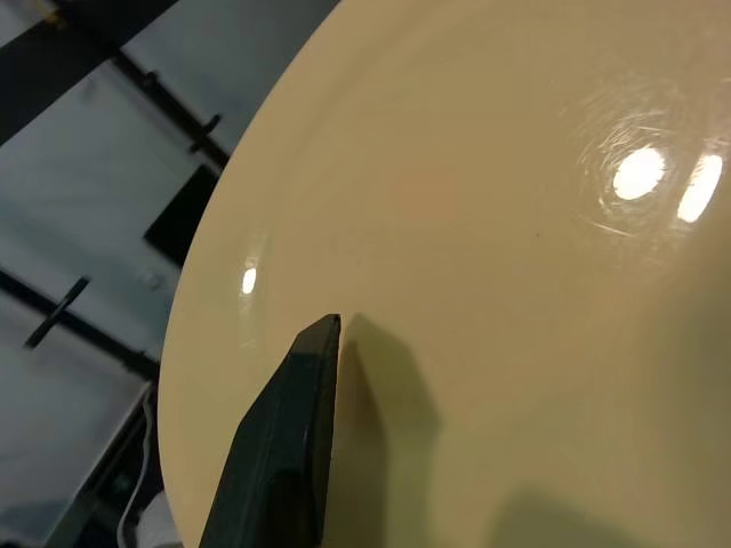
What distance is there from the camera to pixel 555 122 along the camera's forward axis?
3.97 inches

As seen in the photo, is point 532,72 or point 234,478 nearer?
point 234,478

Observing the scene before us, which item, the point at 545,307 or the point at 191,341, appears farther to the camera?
the point at 191,341

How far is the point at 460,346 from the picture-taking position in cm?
9.8

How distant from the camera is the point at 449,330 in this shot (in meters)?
0.101

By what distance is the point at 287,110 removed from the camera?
162mm

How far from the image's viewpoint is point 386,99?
0.142 metres

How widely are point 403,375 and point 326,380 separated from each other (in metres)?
0.023

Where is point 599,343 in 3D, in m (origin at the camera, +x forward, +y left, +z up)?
(0.082, -0.041, -0.013)

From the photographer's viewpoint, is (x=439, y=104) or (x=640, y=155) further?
(x=439, y=104)

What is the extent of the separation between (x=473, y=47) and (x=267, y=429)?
0.353 ft

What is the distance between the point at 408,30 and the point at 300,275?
3.19 inches

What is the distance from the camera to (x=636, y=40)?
3.64 inches

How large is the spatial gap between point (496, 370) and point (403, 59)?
0.098 meters

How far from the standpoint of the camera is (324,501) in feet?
0.258

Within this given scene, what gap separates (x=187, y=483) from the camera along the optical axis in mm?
121

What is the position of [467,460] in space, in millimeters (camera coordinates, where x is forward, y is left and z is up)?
(87, -19, -36)

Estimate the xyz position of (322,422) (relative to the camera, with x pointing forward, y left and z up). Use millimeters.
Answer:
(82, 8, -27)

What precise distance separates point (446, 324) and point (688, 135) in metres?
0.058

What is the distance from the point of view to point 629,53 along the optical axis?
9.3 cm

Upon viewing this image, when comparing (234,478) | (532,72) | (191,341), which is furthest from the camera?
(191,341)

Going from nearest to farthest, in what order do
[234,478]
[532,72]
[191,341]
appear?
1. [234,478]
2. [532,72]
3. [191,341]

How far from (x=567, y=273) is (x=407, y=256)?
0.040 metres
